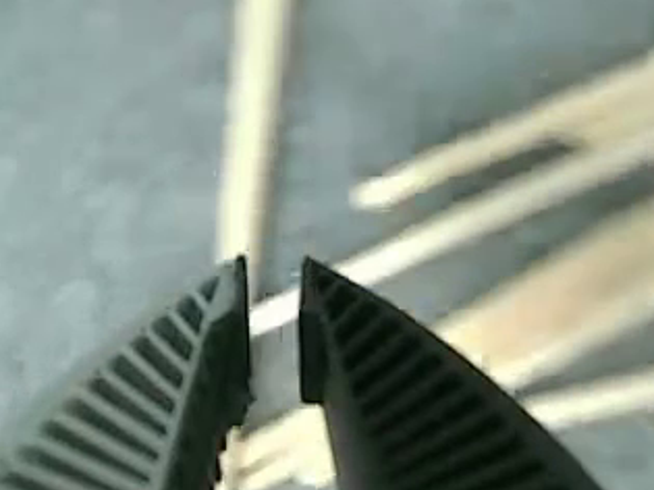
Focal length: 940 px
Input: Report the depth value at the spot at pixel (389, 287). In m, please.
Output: About 0.196 meters.
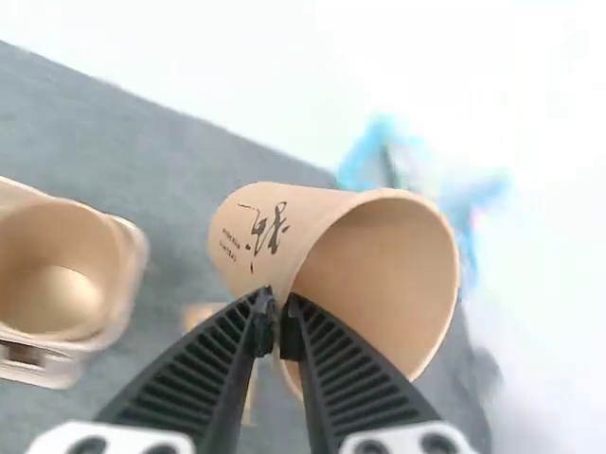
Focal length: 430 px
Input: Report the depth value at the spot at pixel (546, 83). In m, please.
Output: About 0.510 meters.
